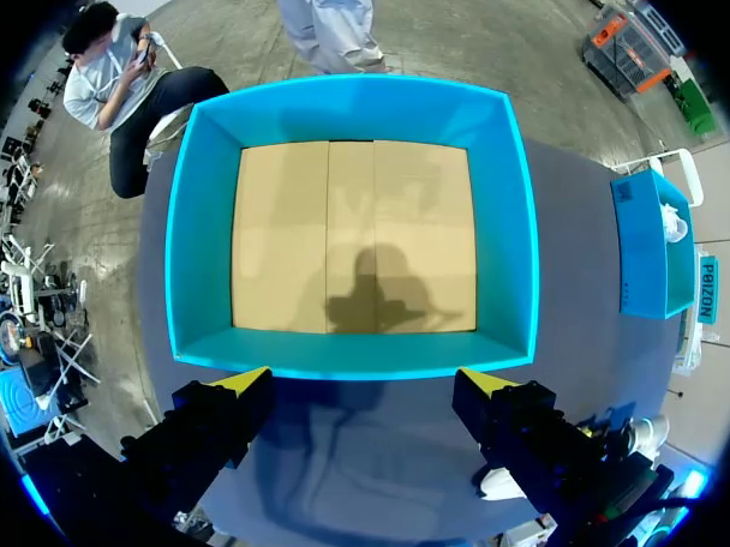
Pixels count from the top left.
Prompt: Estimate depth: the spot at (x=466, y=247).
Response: Approx. 13.4 inches.

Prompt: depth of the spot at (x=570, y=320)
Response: Approx. 13.6 inches.

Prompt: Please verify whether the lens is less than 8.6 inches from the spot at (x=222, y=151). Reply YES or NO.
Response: NO.

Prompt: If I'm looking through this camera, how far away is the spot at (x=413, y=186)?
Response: Approx. 13.4 inches.

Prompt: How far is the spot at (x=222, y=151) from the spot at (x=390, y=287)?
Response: Approx. 12.0 inches.

